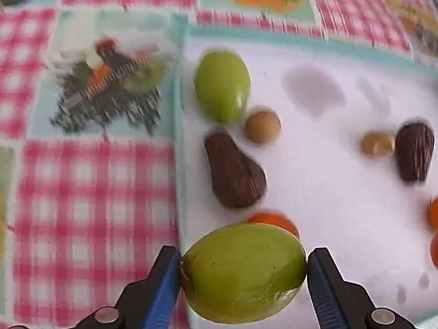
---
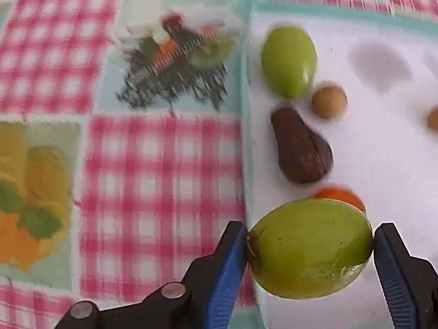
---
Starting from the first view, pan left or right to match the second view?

Left.

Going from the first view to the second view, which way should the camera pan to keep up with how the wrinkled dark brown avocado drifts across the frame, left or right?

Right.

